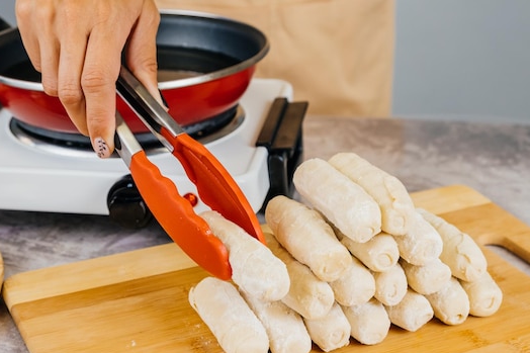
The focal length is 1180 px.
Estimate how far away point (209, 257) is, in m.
0.795
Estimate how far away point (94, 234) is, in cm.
100.5
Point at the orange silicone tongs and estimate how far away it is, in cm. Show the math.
Location: (167, 190)
Opposite edges: (118, 79), (230, 277)
Span in pixels = √((230 − 118)² + (277 − 79)²) = 227 px
Physical span ≈ 15.8 cm
Depth = focal length × physical span ÷ span in pixels = 1180 × 15.8 ÷ 227 = 82.1 cm
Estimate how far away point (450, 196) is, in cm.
101.5
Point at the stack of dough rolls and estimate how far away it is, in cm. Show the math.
Location: (342, 268)
Opposite edges: (190, 292), (478, 247)
Span in pixels = √((478 − 190)² + (292 − 247)²) = 291 px
Physical span ≈ 20.1 cm
Depth = focal length × physical span ÷ span in pixels = 1180 × 20.1 ÷ 291 = 81.5 cm
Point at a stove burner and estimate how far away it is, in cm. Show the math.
Location: (145, 139)
Opposite edges: (19, 141), (238, 126)
Span in pixels = √((238 − 19)² + (141 − 126)²) = 220 px
Physical span ≈ 18.4 cm
Depth = focal length × physical span ÷ span in pixels = 1180 × 18.4 ÷ 220 = 98.7 cm
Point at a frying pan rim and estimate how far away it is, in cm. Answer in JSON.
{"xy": [162, 84], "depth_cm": 90.8}
